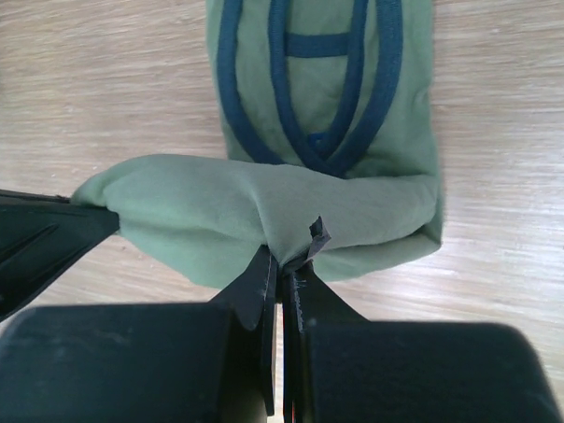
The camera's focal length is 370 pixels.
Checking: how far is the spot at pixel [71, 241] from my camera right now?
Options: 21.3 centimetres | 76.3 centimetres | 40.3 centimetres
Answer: 21.3 centimetres
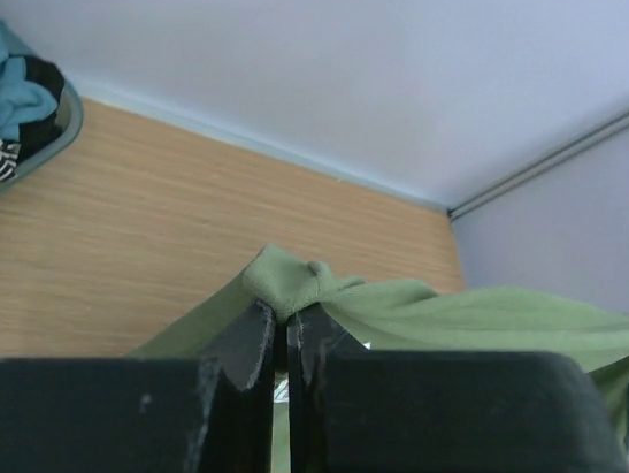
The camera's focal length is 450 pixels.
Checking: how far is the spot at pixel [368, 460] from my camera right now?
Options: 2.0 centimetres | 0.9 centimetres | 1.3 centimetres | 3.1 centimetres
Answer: 3.1 centimetres
